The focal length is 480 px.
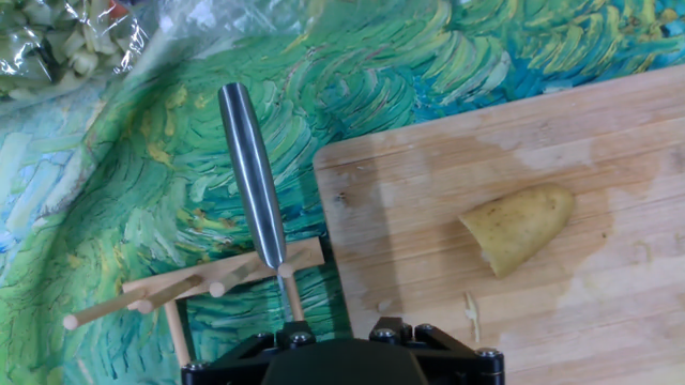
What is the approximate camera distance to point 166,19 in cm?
35.9

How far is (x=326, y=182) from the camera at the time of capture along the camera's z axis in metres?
0.37

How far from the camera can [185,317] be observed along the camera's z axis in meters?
0.38

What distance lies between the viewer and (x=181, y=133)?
15.30 inches

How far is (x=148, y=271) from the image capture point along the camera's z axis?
1.268 feet

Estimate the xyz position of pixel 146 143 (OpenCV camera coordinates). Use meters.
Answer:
(-0.161, -0.025, 0.389)

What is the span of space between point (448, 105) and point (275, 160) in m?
0.14

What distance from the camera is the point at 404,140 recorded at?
0.37 meters

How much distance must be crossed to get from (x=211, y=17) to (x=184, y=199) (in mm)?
136

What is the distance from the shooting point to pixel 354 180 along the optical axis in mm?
371

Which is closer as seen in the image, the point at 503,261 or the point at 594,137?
the point at 503,261

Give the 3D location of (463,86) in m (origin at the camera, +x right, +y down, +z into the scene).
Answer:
(0.082, -0.069, 0.387)

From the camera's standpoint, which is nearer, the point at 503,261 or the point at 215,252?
the point at 503,261

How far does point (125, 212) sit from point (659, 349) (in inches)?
16.09

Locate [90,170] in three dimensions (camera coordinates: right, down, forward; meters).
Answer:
(-0.193, -0.004, 0.369)

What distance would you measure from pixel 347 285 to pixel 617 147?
0.713 feet

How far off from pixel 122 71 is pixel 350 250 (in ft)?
0.70

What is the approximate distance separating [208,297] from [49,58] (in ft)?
0.67

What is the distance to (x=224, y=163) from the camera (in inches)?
15.23

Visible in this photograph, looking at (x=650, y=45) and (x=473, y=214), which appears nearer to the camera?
(x=473, y=214)

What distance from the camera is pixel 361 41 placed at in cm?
39.1
